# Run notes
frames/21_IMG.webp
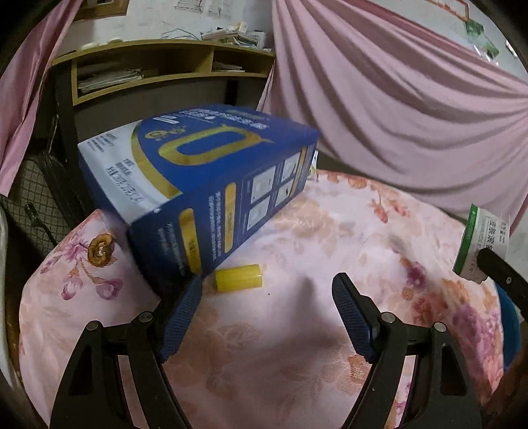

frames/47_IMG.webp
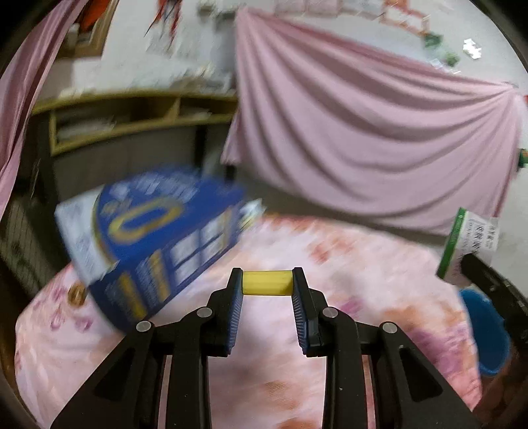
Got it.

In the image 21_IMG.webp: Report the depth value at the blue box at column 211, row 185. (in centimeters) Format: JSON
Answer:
{"estimate_cm": 8.6}
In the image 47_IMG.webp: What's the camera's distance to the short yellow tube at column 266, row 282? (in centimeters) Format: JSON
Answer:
{"estimate_cm": 10.8}
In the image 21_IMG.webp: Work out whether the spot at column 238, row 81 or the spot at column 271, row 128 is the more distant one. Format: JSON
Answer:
{"estimate": "spot at column 238, row 81"}
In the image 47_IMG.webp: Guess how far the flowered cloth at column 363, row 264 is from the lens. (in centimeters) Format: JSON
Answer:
{"estimate_cm": 28.2}
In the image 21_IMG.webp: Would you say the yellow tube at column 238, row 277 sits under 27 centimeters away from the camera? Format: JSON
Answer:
{"estimate": true}
